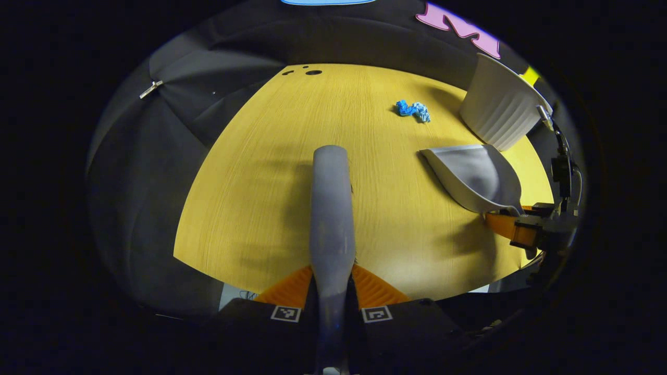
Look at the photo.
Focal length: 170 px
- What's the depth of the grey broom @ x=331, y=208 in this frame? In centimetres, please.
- ~13.1 centimetres
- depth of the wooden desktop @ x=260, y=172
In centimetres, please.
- ~25.4 centimetres
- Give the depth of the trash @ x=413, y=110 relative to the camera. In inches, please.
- ~11.4 inches
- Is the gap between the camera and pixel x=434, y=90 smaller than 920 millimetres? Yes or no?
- Yes
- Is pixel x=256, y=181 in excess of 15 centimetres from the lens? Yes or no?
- Yes
